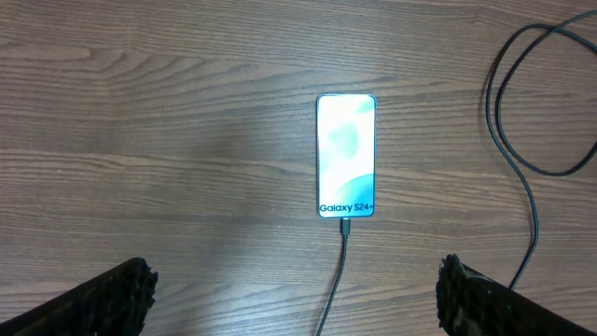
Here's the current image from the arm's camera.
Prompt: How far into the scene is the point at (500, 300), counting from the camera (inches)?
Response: I'd say 2.7in.

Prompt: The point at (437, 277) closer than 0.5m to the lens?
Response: Yes.

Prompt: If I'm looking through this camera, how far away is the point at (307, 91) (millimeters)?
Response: The point at (307, 91) sits about 385mm away.

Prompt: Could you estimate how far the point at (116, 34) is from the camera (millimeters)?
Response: About 355mm.

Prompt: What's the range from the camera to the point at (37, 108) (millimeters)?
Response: Around 354mm.

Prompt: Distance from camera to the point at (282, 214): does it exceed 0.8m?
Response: No.

